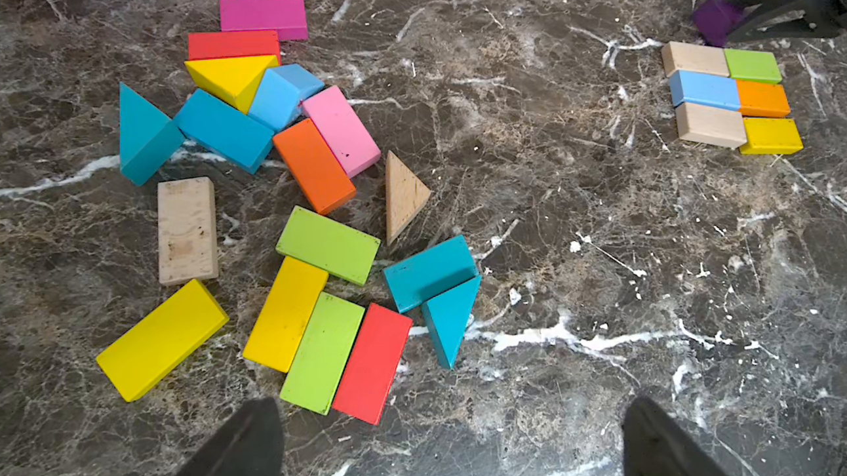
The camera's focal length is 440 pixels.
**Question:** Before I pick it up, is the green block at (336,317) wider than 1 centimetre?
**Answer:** Yes.

